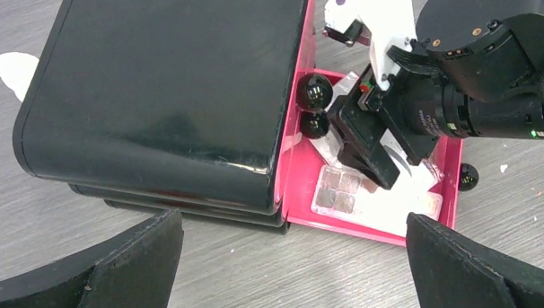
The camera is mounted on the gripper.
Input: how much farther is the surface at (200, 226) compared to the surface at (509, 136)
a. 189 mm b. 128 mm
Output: a
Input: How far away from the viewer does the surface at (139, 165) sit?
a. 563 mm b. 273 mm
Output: b
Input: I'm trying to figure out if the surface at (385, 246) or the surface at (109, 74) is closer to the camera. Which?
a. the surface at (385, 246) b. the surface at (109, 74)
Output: b
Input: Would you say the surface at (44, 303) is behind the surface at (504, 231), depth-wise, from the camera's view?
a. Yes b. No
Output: b
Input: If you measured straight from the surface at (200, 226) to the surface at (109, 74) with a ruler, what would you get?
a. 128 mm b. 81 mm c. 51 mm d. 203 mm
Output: d
